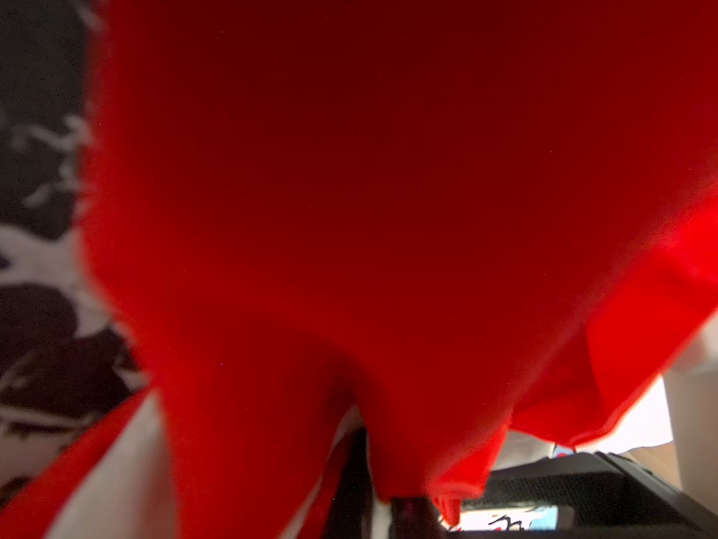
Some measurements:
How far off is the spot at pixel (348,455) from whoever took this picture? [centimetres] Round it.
Roughly 9 centimetres from the viewpoint.
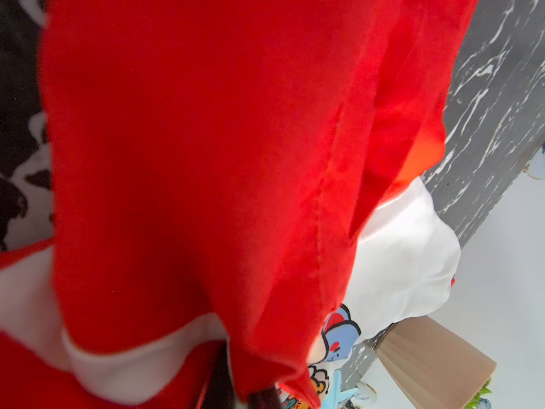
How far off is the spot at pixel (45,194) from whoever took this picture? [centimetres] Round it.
Roughly 6 centimetres from the viewpoint.
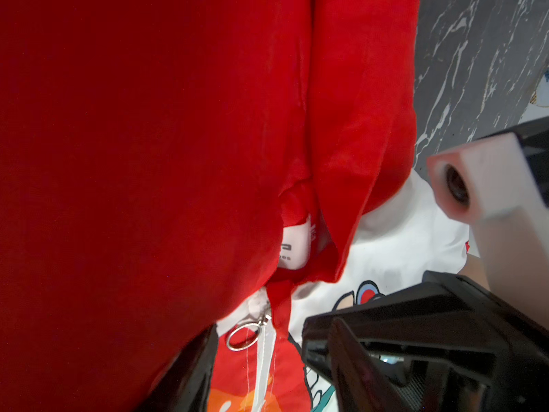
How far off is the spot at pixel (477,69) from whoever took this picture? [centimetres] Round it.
Roughly 20 centimetres from the viewpoint.
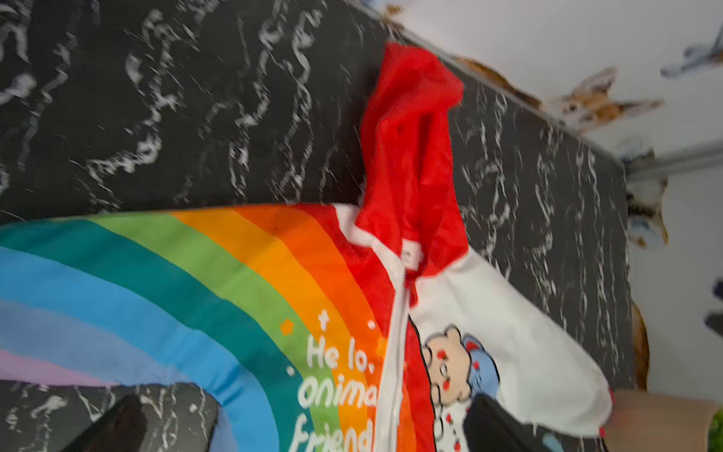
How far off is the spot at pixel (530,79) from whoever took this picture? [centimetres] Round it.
Roughly 60 centimetres from the viewpoint.
